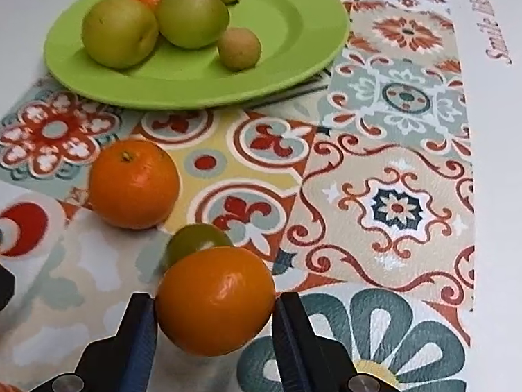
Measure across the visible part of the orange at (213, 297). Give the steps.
True span: about 2.9 cm
Endpoints: (192, 254), (238, 348)
Apparent span = sqrt((238 - 192)^2 + (348 - 254)^2) = 105 px
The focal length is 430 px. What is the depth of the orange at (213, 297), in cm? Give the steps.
Depth = focal length * true span / apparent span = 430 * 2.9 / 105 = 11.9 cm
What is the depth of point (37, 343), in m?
0.163
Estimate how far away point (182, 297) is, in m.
0.111
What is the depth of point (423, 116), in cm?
23.8
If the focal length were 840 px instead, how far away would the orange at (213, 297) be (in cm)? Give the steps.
Depth = focal length * true span / apparent span = 840 * 2.9 / 105 = 23.2 cm
